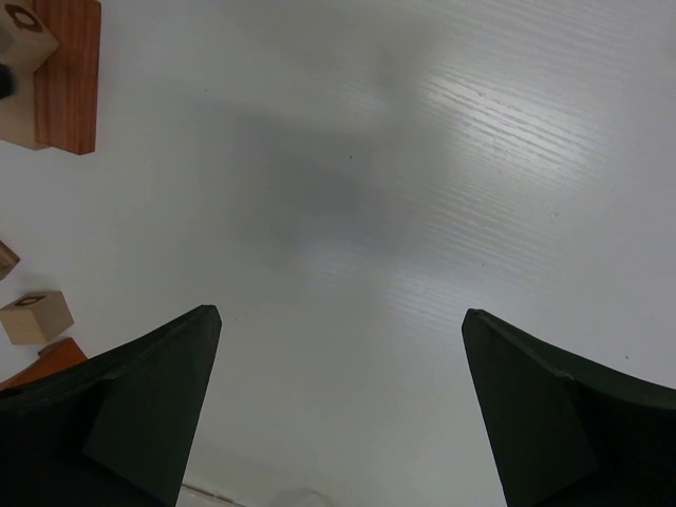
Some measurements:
How far into the scene is the tan cube at <38, 316>, counting from the camera? Roughly is fine. Don't use digits.

thirty centimetres

sideways move needed to align with the tan cube at <38, 316>? Roughly is fine. Don't use digits.

left by twenty-two centimetres

